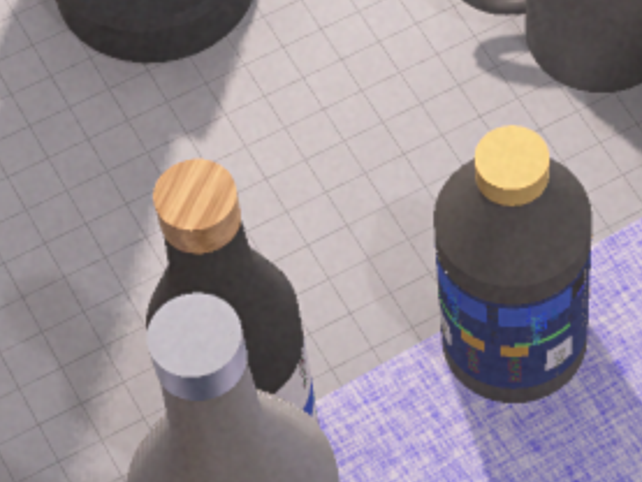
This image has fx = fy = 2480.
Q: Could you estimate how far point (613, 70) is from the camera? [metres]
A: 1.172 m
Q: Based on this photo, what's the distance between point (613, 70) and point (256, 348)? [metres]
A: 0.292 m
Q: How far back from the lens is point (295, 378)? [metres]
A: 1.001 m
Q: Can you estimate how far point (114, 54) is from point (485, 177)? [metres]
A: 0.285 m
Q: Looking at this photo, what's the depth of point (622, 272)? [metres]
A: 1.139 m
